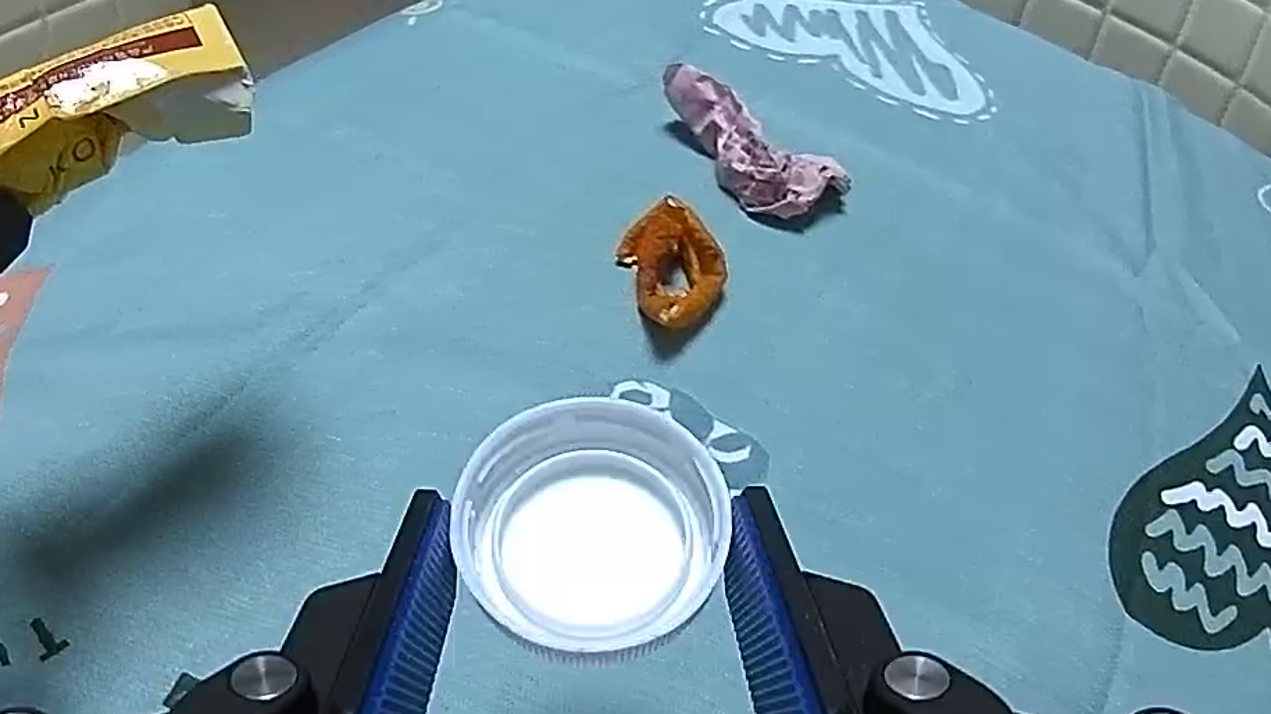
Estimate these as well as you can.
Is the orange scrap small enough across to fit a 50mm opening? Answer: yes
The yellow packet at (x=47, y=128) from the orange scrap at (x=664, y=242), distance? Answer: 193mm
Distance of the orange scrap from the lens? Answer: 280mm
